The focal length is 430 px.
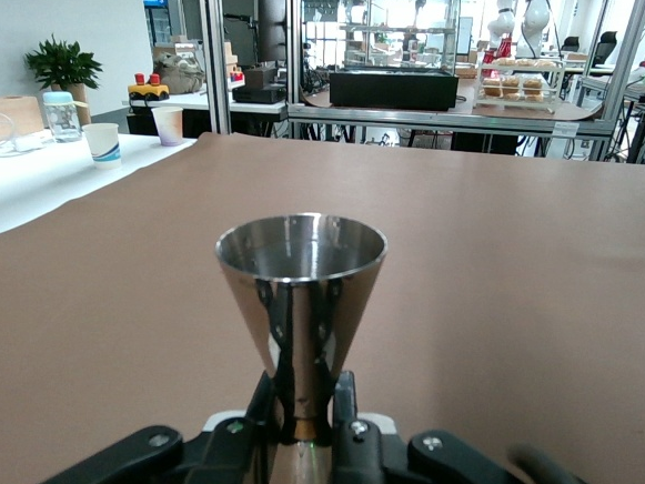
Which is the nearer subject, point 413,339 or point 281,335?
point 281,335

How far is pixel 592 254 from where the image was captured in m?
0.555

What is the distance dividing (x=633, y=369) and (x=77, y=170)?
0.969 meters

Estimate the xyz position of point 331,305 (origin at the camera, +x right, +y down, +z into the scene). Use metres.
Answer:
(0.002, 0.015, 0.104)

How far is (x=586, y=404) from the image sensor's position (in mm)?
324

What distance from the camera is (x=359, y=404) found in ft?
1.070

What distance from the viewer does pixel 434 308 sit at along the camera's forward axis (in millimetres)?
443

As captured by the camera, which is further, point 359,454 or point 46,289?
point 46,289

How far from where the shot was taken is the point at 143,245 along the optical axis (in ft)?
1.862

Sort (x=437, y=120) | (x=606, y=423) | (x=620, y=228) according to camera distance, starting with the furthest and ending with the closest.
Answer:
(x=437, y=120) > (x=620, y=228) > (x=606, y=423)

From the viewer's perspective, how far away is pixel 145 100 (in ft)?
5.938

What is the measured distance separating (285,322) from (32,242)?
60.0 centimetres

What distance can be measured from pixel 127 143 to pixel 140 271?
0.734 m

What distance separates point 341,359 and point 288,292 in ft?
0.110

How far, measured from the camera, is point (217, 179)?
32.63 inches

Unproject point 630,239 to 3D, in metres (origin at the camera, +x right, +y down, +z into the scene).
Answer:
(0.441, -0.004, 0.600)

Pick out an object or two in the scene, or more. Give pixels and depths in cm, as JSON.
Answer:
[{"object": "jigger", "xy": [302, 300], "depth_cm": 10.1}]

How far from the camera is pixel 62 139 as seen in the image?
3.720 ft
